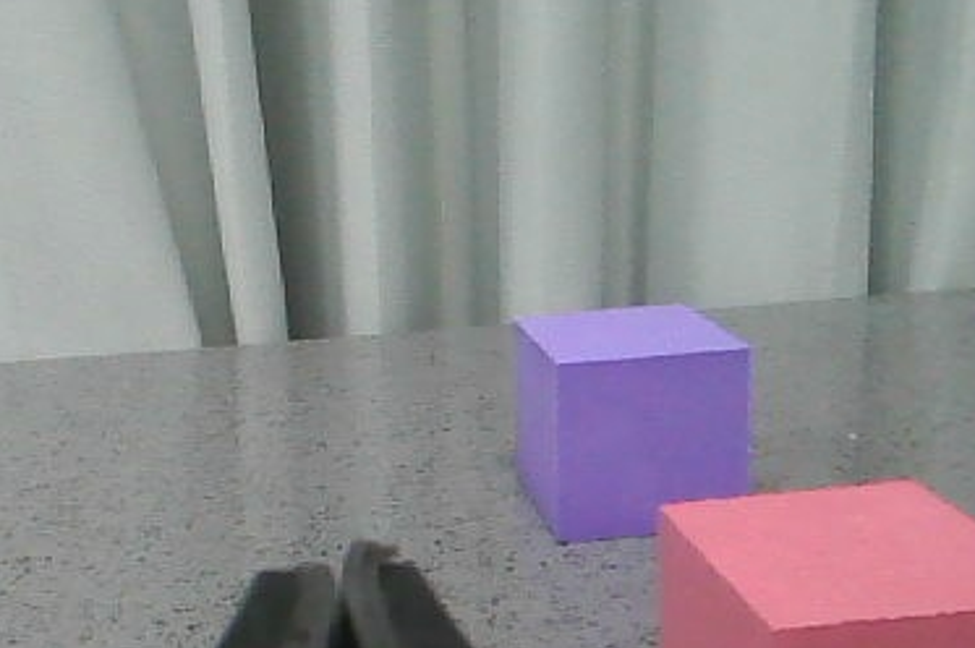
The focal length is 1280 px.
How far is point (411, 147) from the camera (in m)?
0.670
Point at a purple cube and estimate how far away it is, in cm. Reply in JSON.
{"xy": [633, 398], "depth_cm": 39.5}
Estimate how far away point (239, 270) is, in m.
0.663
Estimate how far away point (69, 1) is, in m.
0.617
